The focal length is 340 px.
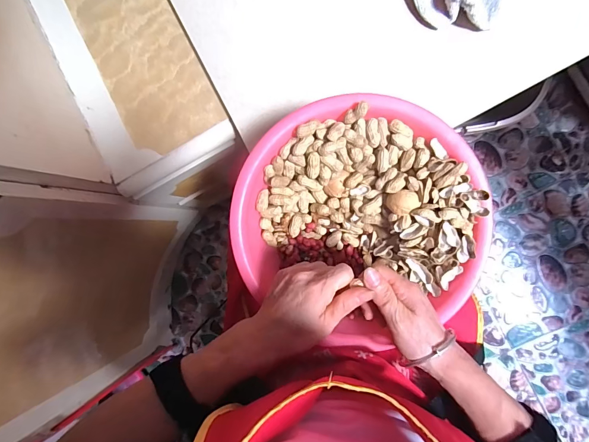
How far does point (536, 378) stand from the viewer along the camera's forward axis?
766 mm

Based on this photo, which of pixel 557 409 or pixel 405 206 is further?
pixel 557 409

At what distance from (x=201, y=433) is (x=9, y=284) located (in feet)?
1.265

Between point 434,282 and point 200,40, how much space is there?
43.5 cm

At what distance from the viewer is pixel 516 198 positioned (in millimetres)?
773

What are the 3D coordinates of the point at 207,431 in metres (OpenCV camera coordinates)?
(-0.059, 0.143, 0.229)

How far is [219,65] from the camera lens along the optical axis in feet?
1.505

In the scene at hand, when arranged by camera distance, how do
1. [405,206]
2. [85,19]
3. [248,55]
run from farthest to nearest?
[85,19]
[248,55]
[405,206]

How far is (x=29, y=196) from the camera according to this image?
379mm

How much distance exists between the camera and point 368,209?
1.240 feet

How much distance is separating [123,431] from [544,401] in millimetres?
892

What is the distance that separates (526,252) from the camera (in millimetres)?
768

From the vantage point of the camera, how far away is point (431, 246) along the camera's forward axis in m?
0.354

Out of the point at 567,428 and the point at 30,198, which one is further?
the point at 567,428

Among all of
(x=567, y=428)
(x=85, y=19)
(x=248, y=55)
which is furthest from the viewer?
(x=567, y=428)

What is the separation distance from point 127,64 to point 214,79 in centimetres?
14.6

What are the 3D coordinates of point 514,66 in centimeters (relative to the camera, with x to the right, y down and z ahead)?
(27.5, -19.2, 41.7)

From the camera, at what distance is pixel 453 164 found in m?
0.335

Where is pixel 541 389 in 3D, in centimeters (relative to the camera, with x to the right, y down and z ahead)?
(56.6, 38.5, 76.3)

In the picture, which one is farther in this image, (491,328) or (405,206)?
(491,328)

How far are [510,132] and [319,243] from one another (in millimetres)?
635

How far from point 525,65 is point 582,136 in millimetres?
492

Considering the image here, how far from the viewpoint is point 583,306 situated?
29.63 inches
